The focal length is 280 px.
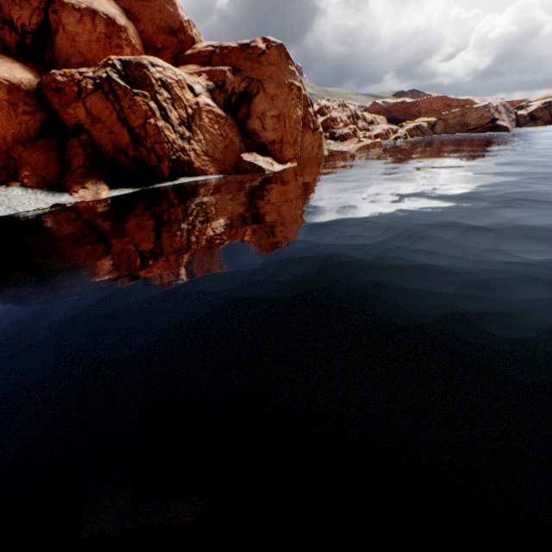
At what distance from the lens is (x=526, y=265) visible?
12.6 m

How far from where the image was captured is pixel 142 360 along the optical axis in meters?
8.94

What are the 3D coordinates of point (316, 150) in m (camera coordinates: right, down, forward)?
(8.25, -25.82, 56.78)

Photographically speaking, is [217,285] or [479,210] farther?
[479,210]

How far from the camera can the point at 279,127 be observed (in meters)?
48.2

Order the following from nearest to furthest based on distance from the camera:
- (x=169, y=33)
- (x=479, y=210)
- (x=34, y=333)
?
(x=34, y=333) → (x=479, y=210) → (x=169, y=33)

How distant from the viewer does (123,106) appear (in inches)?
1425

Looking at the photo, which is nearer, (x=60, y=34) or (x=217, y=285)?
(x=217, y=285)

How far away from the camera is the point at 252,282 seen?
12.9 metres

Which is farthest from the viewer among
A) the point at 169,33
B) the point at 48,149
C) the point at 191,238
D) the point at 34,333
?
the point at 169,33

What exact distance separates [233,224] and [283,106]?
37174 mm

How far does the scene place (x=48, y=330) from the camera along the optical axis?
419 inches

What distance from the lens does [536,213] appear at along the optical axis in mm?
18625

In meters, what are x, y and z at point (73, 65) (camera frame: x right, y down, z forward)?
(-29.75, -31.02, 40.59)

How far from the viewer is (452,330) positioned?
30.0 ft

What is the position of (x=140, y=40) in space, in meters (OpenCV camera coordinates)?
(-21.38, -37.13, 43.44)

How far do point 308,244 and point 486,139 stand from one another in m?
76.3

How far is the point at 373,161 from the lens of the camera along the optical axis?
1789 inches

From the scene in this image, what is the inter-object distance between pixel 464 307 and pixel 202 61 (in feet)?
191

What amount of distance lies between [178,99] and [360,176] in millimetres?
28495

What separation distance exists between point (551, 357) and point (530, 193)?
2182cm

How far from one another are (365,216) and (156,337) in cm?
1643

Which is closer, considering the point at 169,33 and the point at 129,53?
the point at 129,53
